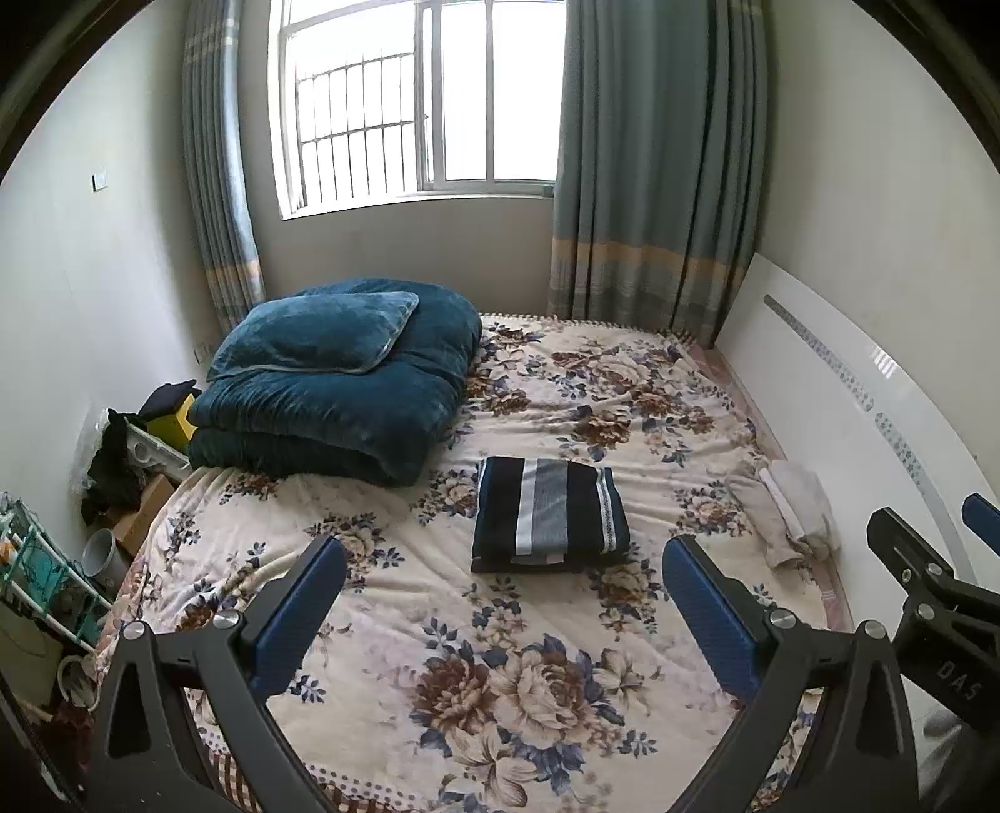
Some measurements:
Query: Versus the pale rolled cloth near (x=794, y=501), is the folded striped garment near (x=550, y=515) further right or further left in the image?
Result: Left.
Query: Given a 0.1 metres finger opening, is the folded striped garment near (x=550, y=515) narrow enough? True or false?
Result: False.
